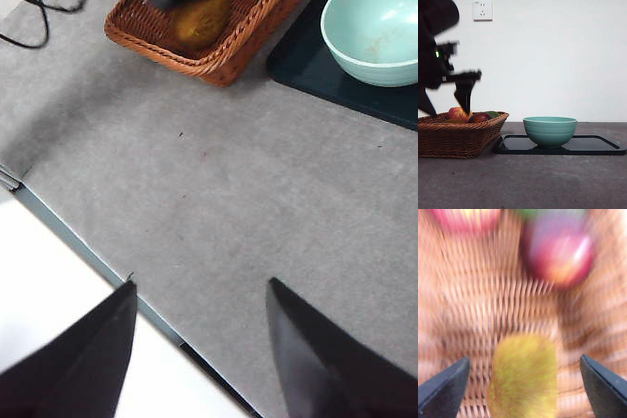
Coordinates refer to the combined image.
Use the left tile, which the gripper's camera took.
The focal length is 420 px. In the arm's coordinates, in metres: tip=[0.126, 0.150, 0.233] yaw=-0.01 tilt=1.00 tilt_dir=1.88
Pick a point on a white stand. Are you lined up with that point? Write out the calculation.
White stand: at (6, 278)
Spot straight below the gripper: (335, 388)
Gap right in the image ≈ -0.325 m
Gap up in the image ≈ 0.121 m
Image right, in the arm's axes = (cos(yaw), sin(yaw)) = (cos(-0.01), sin(-0.01)) = (1.000, -0.010)
Image up, in the arm's axes = (-sin(yaw), cos(yaw)) = (0.010, 1.000)
Move = gap right · image right + gap up · image up = -0.325 · (1.000, -0.010) + 0.121 · (0.010, 1.000) = (-0.324, 0.124) m
New position = tip + move = (0.126, 0.150) + (-0.324, 0.124) = (-0.198, 0.274) m
Distance to move = √((-0.324)² + 0.124²) = 0.347 m
Lined up (within 0.02 m)? 0.347 ≥ 0.02, so no
